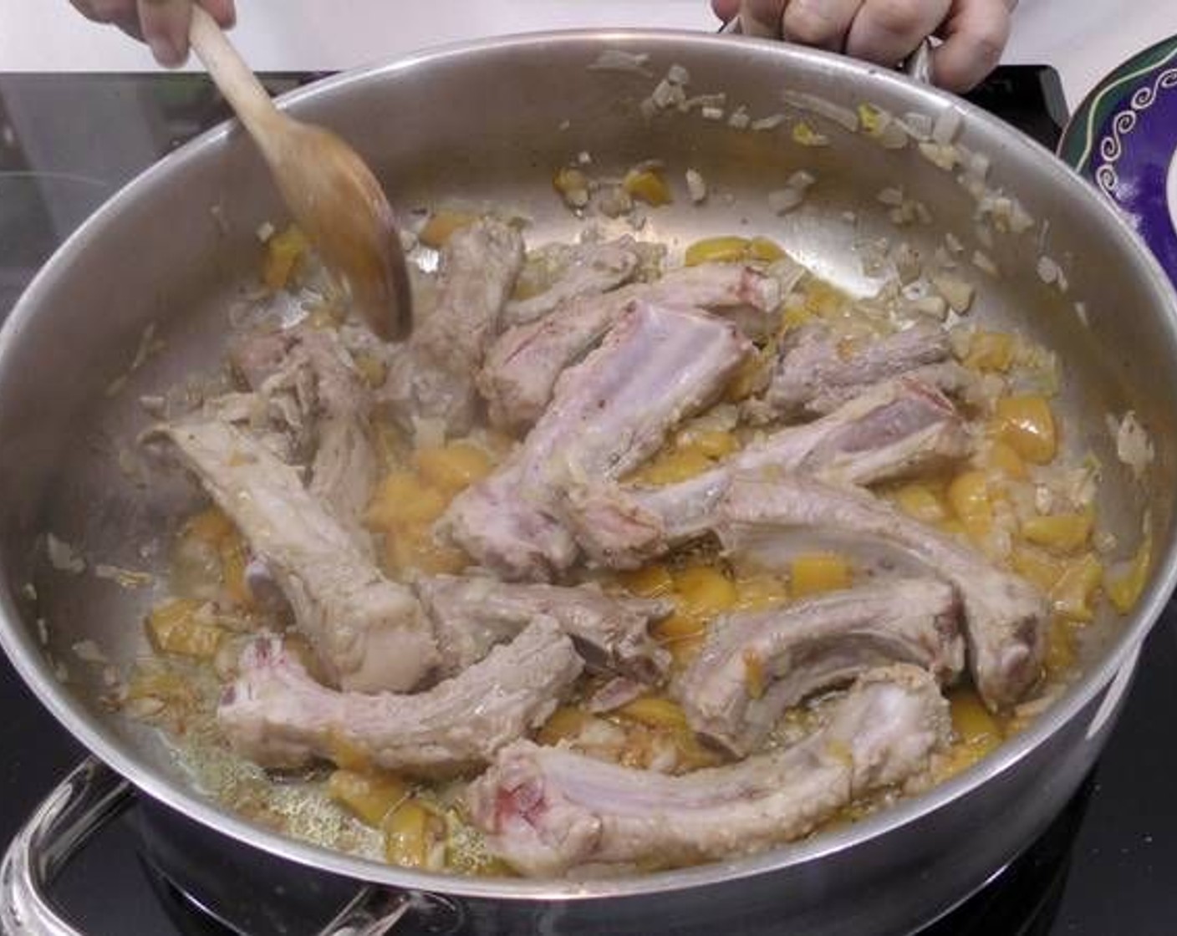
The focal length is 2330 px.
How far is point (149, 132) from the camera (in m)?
0.865
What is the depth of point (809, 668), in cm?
68.0
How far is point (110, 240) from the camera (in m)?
0.750
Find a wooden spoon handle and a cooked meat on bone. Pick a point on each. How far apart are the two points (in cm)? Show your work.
Wooden spoon handle: at (236, 80), depth ≈ 72.1 cm
Cooked meat on bone: at (707, 802), depth ≈ 63.0 cm
Gap in the image plane ≈ 25.3 cm
Depth gap = 72.1 - 63.0 = 9.1 cm
Total distance = sqrt(gap in the image plane^2 + depth gap^2) = sqrt(25.3^2 + 9.1^2) = 26.9 cm
